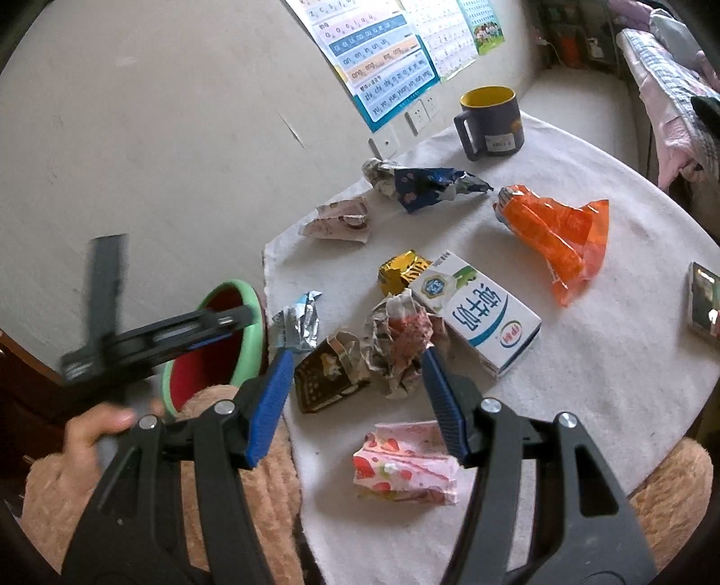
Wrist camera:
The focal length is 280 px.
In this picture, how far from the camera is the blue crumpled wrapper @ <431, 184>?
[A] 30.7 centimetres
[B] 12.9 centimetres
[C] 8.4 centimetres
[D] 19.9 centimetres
[A]
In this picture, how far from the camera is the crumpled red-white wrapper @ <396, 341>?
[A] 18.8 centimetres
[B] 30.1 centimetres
[A]
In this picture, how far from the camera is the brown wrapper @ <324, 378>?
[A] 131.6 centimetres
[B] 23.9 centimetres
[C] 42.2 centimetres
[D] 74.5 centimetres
[B]
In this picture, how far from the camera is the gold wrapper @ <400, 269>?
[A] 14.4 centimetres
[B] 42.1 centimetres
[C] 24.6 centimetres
[C]
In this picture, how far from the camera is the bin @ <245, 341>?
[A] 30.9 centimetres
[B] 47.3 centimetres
[A]
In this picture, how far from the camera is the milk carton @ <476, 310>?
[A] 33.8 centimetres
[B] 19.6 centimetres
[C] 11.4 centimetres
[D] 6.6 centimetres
[B]
